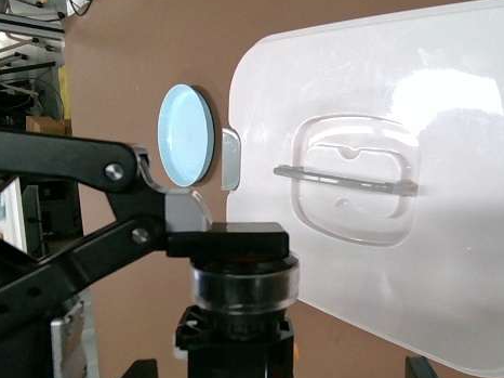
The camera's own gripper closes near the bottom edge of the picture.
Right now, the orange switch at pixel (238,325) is 0.035 metres from the gripper tips.
